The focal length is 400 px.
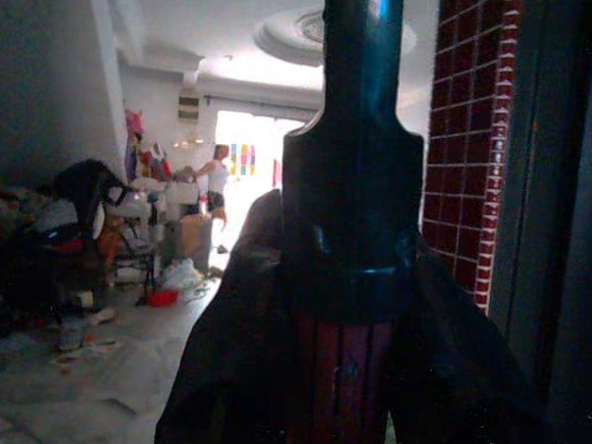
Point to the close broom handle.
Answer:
(356,182)

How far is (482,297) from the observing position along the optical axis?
0.620 meters

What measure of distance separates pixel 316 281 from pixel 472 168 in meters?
0.634

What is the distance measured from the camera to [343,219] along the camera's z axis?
2.34 inches

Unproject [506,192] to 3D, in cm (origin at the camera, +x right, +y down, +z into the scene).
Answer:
(31.8, -4.5, 60.0)

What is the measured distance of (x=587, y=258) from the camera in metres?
0.597

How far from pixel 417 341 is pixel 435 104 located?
711mm

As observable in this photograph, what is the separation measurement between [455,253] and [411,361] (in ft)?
2.162

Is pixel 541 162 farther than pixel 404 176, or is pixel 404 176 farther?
pixel 541 162

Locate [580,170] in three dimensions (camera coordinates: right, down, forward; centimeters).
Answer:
(41.8, -7.6, 57.9)

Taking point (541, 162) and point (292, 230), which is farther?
point (541, 162)

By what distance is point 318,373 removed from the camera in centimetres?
6.7

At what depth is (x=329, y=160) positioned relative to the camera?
60 millimetres

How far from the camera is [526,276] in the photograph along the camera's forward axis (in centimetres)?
61.8

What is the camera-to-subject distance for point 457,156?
2.152 ft

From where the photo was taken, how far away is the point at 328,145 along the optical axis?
0.060m

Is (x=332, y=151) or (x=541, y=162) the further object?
(x=541, y=162)

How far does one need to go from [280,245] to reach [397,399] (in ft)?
0.106
